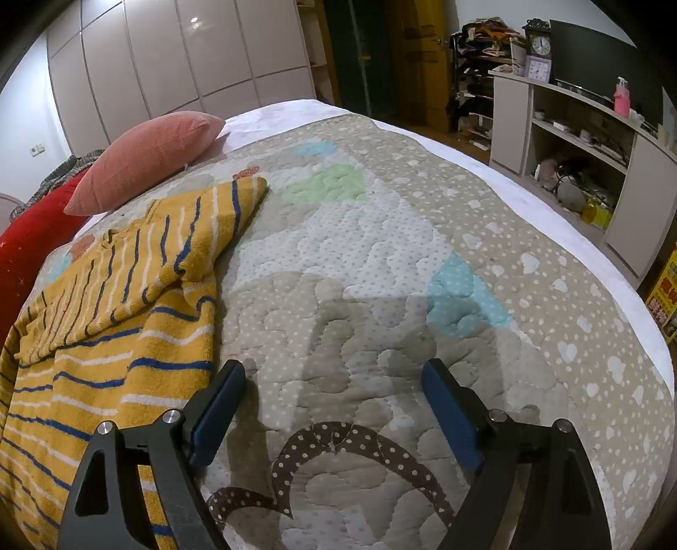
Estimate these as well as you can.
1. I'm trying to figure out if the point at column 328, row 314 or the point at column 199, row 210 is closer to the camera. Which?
the point at column 328, row 314
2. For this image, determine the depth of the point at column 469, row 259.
about 146 mm
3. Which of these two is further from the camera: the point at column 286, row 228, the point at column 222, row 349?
the point at column 286, row 228
